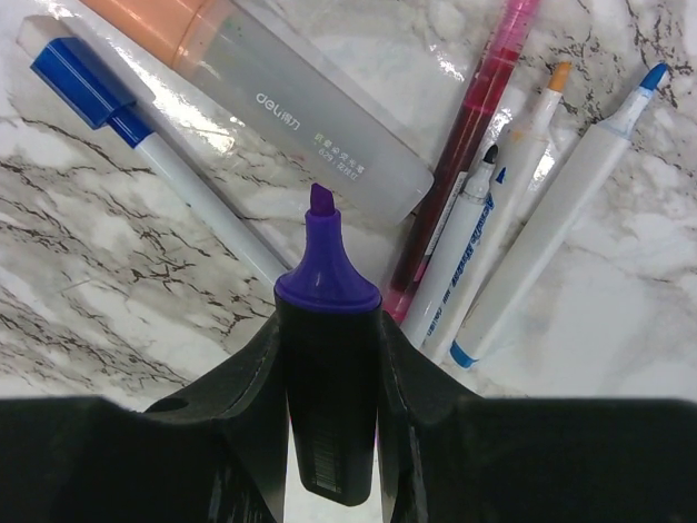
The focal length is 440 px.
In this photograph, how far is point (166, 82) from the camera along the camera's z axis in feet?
0.440

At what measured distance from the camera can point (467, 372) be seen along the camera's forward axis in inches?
6.97

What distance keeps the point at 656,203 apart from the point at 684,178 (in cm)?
1.0

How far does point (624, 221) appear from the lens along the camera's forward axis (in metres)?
0.143

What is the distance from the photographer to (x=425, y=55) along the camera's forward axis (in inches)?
4.92

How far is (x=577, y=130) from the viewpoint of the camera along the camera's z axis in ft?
0.426

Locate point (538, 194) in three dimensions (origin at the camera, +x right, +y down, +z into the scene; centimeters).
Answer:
(6.1, -2.2, 13.9)

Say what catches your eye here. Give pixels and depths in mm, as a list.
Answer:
- purple highlighter [325,272]: 102 mm
- orange highlighter [317,116]: 121 mm

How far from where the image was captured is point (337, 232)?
0.332 feet

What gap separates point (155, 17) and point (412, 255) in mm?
99

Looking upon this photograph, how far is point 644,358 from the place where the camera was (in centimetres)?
16.7

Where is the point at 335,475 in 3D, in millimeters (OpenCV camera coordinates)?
(-4, 63, 128)

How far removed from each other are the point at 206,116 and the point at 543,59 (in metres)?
0.102

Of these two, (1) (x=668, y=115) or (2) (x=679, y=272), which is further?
(2) (x=679, y=272)

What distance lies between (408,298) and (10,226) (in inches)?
5.89

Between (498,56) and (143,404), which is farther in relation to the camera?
(143,404)

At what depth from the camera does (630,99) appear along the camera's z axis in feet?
0.393

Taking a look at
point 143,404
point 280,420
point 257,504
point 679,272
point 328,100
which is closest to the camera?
point 257,504
